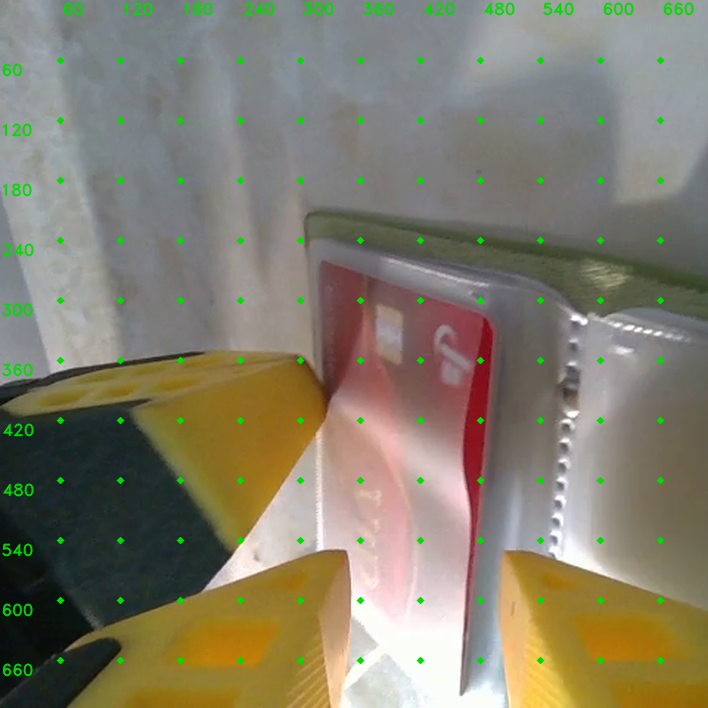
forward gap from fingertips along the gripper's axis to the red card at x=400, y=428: 3.6 cm
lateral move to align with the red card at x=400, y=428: left: 0.5 cm
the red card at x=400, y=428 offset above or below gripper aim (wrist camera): up: 0.6 cm
